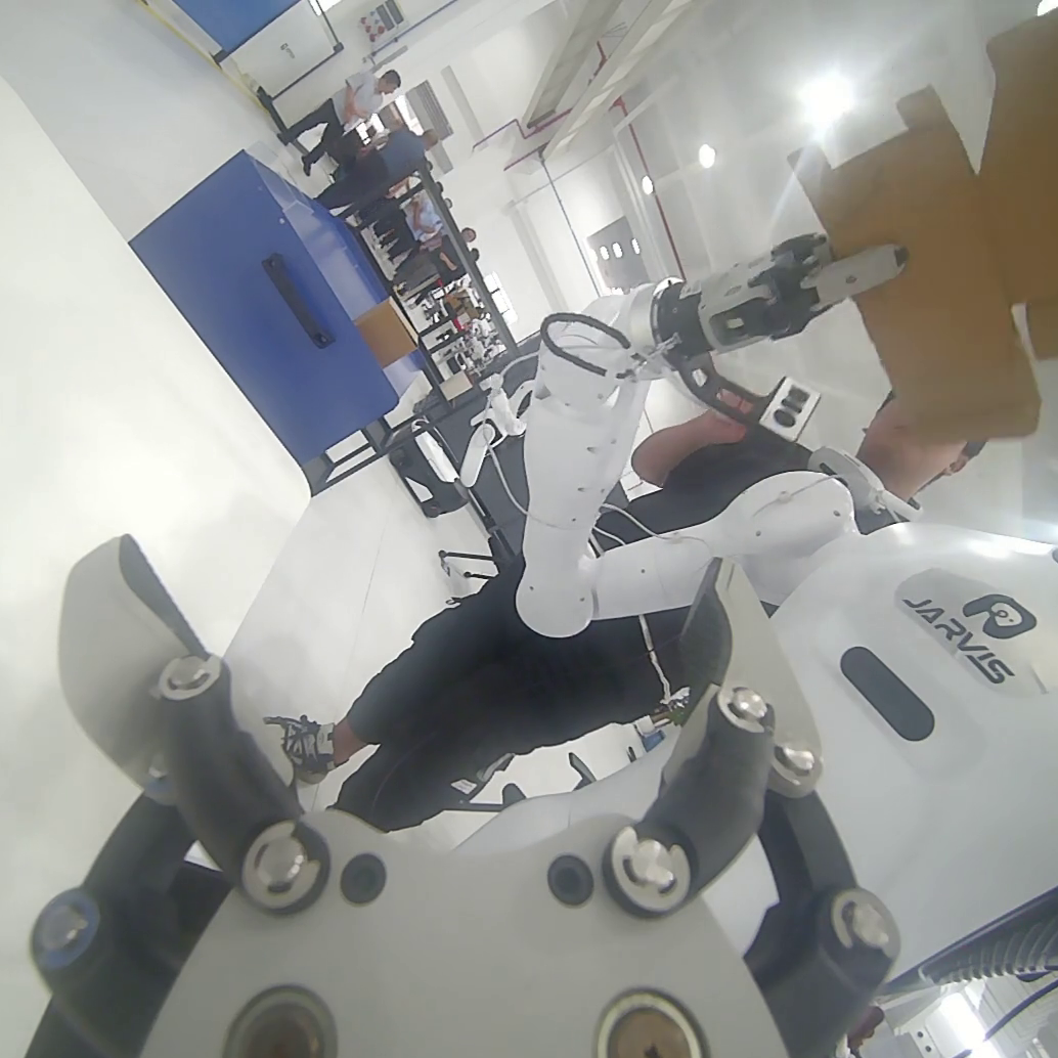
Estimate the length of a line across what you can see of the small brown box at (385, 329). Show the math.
Real span ≈ 8.9 cm
Edge pixels: (373, 308), (402, 356)
Span in the image = √((402 − 373)² + (356 − 308)²) = 56 px
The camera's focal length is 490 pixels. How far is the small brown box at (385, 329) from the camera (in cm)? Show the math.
Distance from the camera = focal length × real span / span in the image = 490 × 8.9 / 56 = 77.9 cm
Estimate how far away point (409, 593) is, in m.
2.731
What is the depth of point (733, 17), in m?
4.131
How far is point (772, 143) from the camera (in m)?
4.558
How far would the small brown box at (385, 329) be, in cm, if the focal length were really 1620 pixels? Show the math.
Distance from the camera = focal length × real span / span in the image = 1620 × 8.9 / 56 = 257.5 cm
